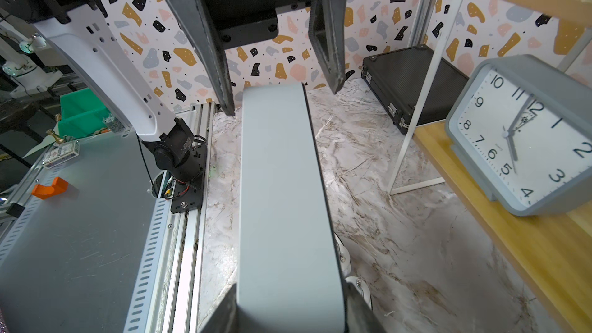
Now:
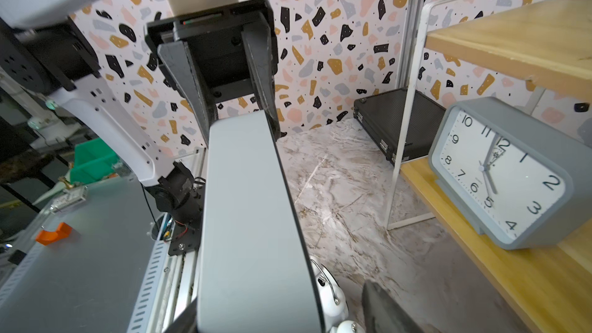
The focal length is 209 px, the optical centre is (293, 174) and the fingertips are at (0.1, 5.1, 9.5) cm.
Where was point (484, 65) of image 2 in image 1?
[543, 12]
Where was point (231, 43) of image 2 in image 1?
out of view
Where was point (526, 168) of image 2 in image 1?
[557, 134]
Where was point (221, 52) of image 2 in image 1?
out of view
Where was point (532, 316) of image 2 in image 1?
[535, 278]
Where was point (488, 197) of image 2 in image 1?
[506, 164]
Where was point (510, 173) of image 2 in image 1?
[537, 140]
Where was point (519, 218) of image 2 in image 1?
[537, 185]
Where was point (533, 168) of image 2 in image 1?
[565, 134]
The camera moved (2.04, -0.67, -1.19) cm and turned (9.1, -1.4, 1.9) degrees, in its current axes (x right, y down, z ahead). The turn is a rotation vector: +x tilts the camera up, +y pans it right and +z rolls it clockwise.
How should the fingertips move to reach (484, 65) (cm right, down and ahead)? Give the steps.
Same point in image 1: (543, 12)
Lens distortion: small
With the camera's turn undone = (543, 12) rotated by (-9.1, 1.4, -1.9) degrees = (524, 49)
Disparity in x = 524 - 484 = 40 px
Pixels from centre = 524 - 293 = 231 px
Depth = (focal length * move right - pixels from centre * move ahead) / disparity = (209 * 2.04 - 231 * (-1.19)) / 40 = (426.36 - (-274.89)) / 40 = 701.25 / 40 = 17.5 cm
Right of the camera: about 16.1 cm
Down from the camera: about -8.6 cm
Offset = (right, down, depth) - fingertips = (16.1, -8.6, 17.5) - (0.1, 5.1, 9.5) = (16.0, -13.7, 8.0) cm
Would the fingertips close on that exact spot? no
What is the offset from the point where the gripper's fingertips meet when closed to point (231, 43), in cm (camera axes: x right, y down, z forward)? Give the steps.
Same point in image 1: out of view, so can't triangulate
Estimated depth: about 16.8 cm
Right of the camera: about -5.0 cm
Down from the camera: about -9.9 cm
Offset = (right, down, depth) - fingertips = (-5.0, -9.9, 16.8) - (0.1, 5.1, 9.5) = (-5.1, -15.0, 7.3) cm
Would the fingertips close on that exact spot? no
